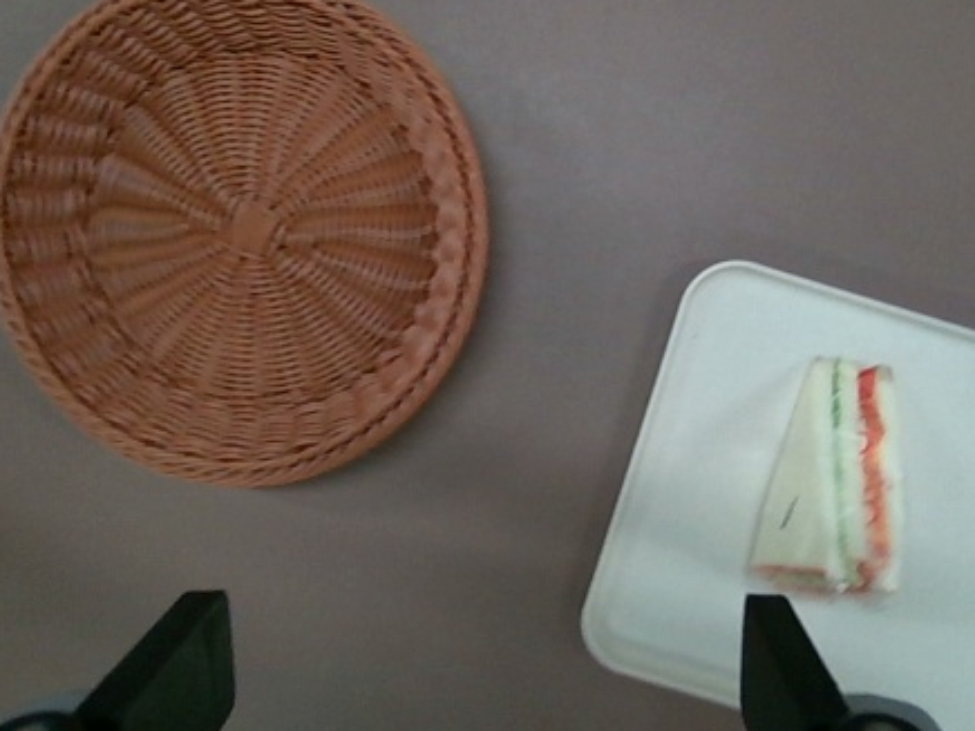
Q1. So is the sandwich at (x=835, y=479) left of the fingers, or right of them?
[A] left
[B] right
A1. B

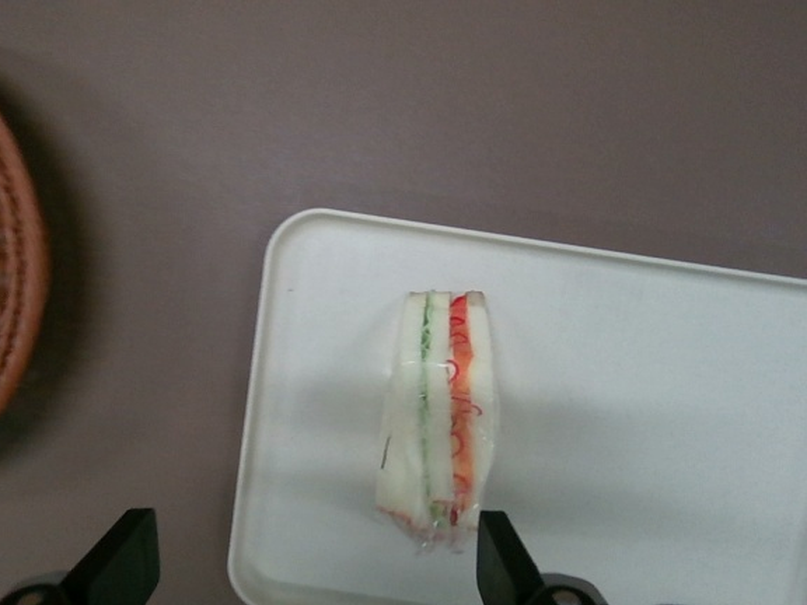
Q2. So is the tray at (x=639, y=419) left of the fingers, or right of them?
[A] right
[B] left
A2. A

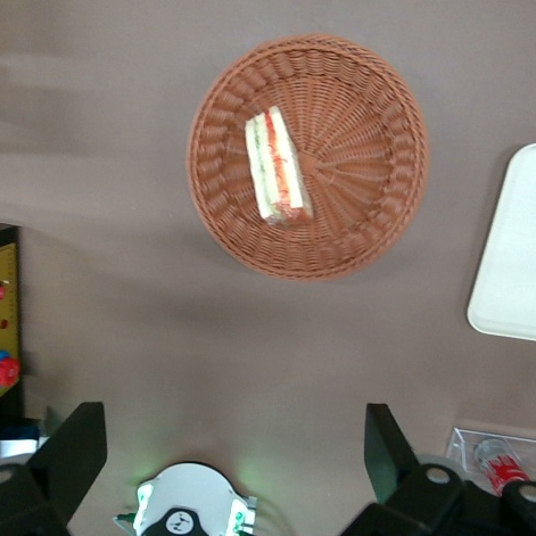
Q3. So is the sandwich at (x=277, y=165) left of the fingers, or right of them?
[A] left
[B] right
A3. B

